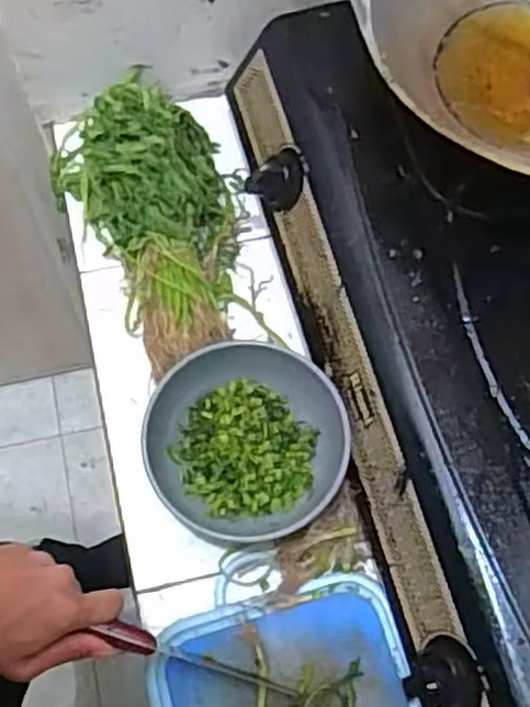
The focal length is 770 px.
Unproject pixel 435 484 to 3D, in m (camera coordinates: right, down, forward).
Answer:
(0.121, 0.095, 0.544)

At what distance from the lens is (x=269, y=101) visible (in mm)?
707

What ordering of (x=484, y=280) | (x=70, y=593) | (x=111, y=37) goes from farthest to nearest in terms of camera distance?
1. (x=111, y=37)
2. (x=484, y=280)
3. (x=70, y=593)

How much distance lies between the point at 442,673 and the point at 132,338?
0.391 metres

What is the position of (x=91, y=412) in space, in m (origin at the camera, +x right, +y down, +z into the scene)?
(-0.332, 0.117, 1.466)

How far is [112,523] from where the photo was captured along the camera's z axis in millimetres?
1377

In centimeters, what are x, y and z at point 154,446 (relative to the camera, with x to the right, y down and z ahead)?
(-8.9, 7.6, 61.5)

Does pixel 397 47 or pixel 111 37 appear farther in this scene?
pixel 111 37

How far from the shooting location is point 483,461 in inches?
21.29

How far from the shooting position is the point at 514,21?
64.6 cm

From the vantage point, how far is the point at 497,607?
50.4 cm

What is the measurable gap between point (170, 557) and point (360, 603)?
16.1cm

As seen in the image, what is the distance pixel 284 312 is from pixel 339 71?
0.687 ft

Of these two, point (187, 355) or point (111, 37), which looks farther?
point (111, 37)

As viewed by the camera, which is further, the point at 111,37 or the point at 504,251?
the point at 111,37

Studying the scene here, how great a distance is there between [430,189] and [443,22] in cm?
14.1

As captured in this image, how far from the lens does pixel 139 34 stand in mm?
710

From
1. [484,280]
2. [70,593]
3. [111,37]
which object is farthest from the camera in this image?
[111,37]

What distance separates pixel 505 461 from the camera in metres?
0.541

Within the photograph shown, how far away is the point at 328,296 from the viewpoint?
0.624 m

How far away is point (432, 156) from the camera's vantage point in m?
0.610

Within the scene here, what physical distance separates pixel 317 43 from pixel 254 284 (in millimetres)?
215

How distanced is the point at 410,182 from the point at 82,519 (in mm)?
999
